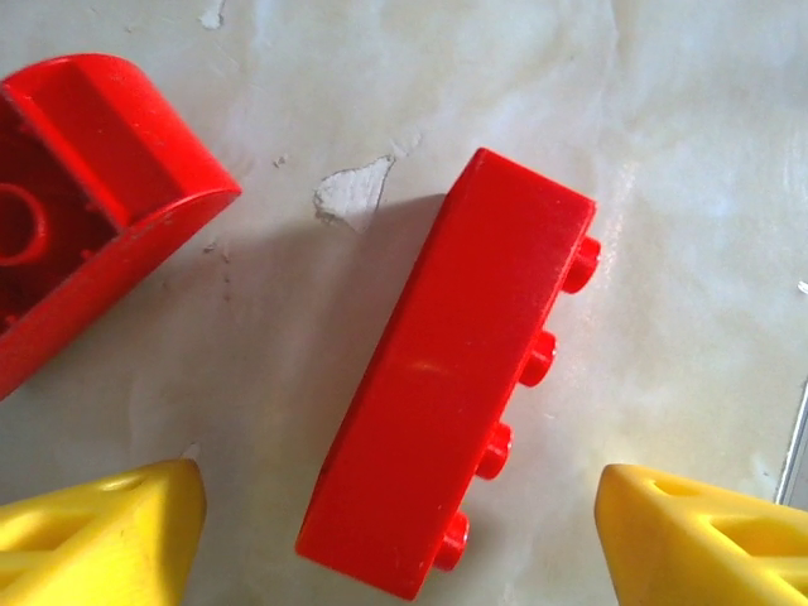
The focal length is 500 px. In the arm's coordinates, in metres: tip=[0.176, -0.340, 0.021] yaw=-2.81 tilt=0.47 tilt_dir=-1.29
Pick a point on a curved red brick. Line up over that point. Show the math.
Curved red brick: pixel (89, 190)
Spot straight below the gripper: (399, 488)
Offset right in the image ≈ -0.049 m
Offset up in the image ≈ 0.053 m
Image right, in the arm's axes = (cos(yaw), sin(yaw)) = (cos(-2.81), sin(-2.81)) = (-0.946, -0.326)
Image up, in the arm's axes = (-sin(yaw), cos(yaw)) = (0.326, -0.946)
Move = offset right · image right + offset up · image up = -0.049 · (-0.946, -0.326) + 0.053 · (0.326, -0.946) = (0.064, -0.034) m
New position = tip + move = (0.176, -0.340) + (0.064, -0.034) = (0.240, -0.374) m
Length of the move = √(0.064² + (-0.034)²) = 0.072 m
Lined up to begin with (within 0.02 m)? 0.072 ≥ 0.02, so no
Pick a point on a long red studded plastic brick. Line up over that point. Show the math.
Long red studded plastic brick: pixel (442, 379)
Spot straight below the gripper: (399, 488)
Offset right in the image ≈ 0.005 m
Offset up in the image ≈ 0.024 m
Image right, in the arm's axes = (cos(yaw), sin(yaw)) = (cos(-2.81), sin(-2.81)) = (-0.946, -0.326)
Image up, in the arm's axes = (-sin(yaw), cos(yaw)) = (0.326, -0.946)
Move = offset right · image right + offset up · image up = 0.005 · (-0.946, -0.326) + 0.024 · (0.326, -0.946) = (0.003, -0.024) m
New position = tip + move = (0.176, -0.340) + (0.003, -0.024) = (0.179, -0.364) m
Length of the move = √(0.003² + (-0.024)²) = 0.024 m
Lined up to begin with (within 0.02 m)? 0.024 ≥ 0.02, so no
